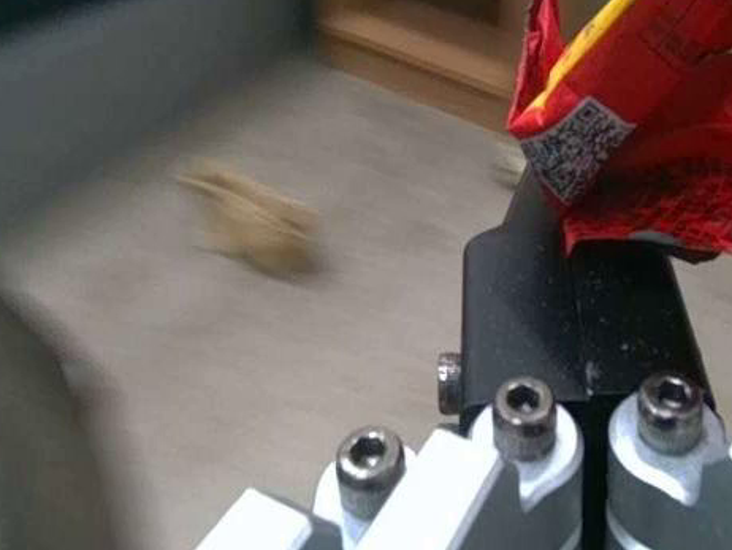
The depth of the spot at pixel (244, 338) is 946mm.
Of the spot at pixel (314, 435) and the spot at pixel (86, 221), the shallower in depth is the spot at pixel (314, 435).
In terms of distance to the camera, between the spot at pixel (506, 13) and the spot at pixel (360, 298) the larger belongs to the spot at pixel (506, 13).
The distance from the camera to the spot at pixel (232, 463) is 815mm.
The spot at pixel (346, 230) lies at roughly 1074mm from the camera.
